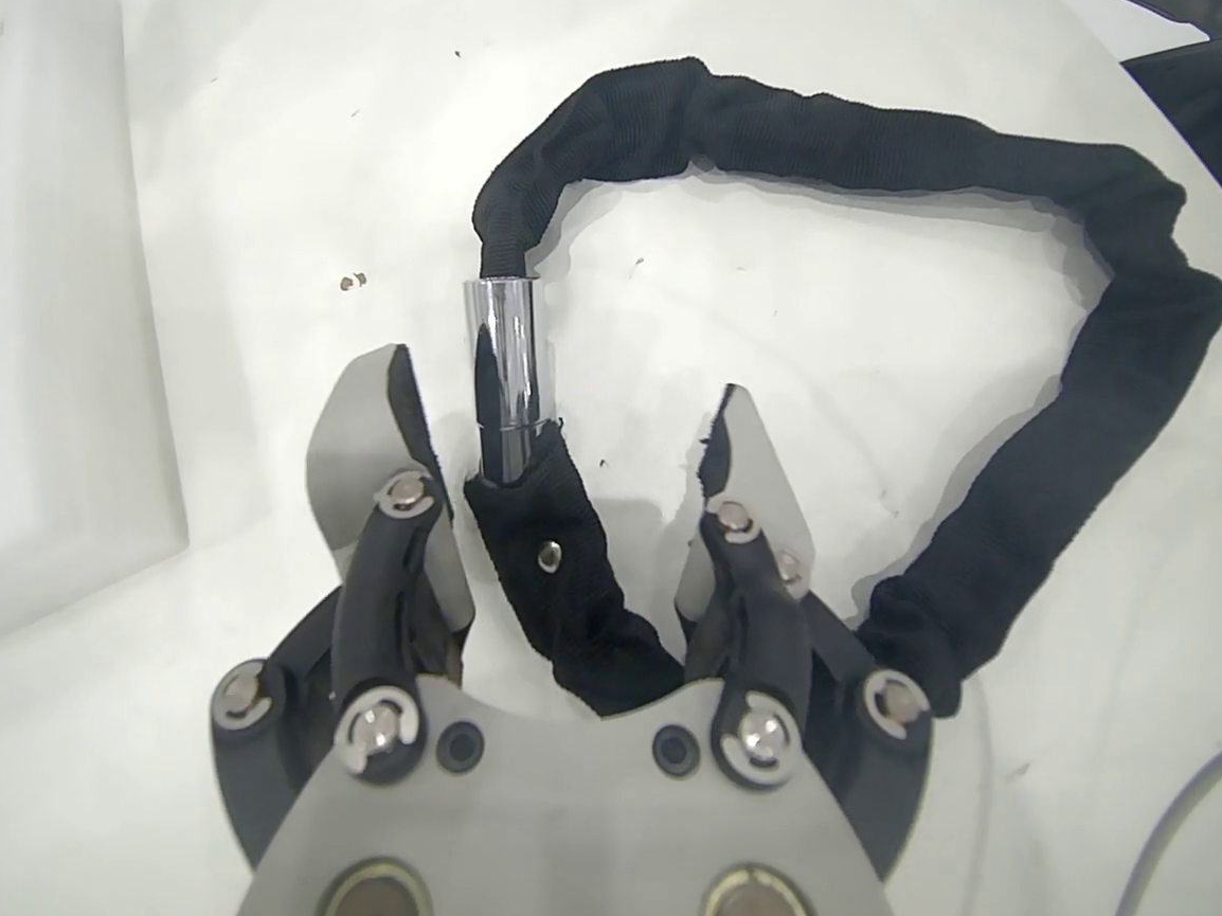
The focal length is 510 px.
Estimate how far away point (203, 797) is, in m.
0.126
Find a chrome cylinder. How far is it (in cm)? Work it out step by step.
Location: (513, 408)
Endpoints: (501, 278), (520, 476)
Apparent size = √((520 - 501)² + (476 - 278)²) = 199 px
Physical size ≈ 4.7 cm
Depth = focal length × physical size / apparent size = 510 × 4.7 / 199 = 12.0 cm
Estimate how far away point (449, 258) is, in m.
0.169
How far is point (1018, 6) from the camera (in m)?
0.176
